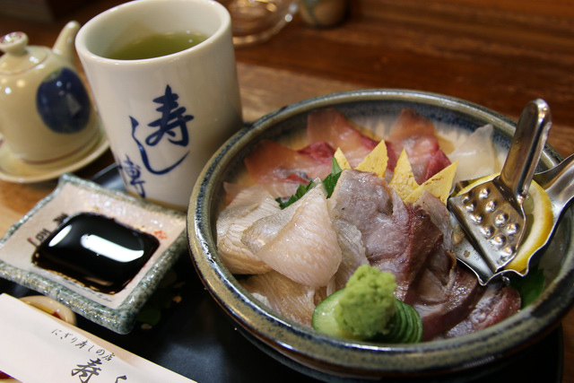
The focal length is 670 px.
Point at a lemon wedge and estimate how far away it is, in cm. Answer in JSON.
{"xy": [534, 221], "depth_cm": 30.7}
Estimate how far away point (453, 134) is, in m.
0.39
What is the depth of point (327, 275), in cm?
30.5
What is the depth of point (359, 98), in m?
0.40
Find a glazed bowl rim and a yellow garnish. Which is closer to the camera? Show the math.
Glazed bowl rim: pixel (335, 347), depth: about 26.7 cm
Yellow garnish: pixel (436, 185), depth: about 33.9 cm
Depths: 26.7 < 33.9
Closer: glazed bowl rim
